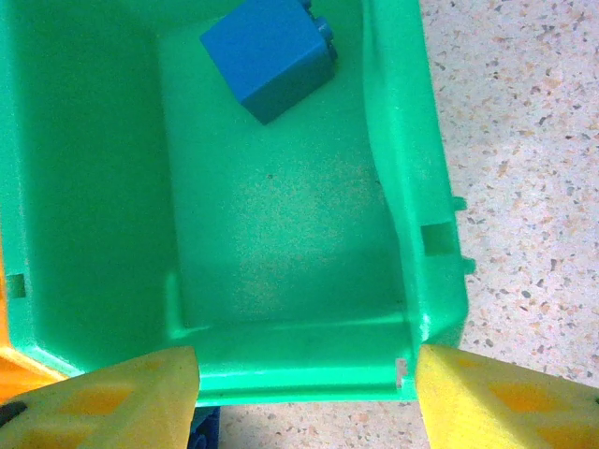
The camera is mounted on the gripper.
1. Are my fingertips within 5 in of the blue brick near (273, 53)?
yes
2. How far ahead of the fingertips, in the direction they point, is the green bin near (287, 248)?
7.4 cm or so.
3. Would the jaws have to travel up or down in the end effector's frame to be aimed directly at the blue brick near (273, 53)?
Shift up.
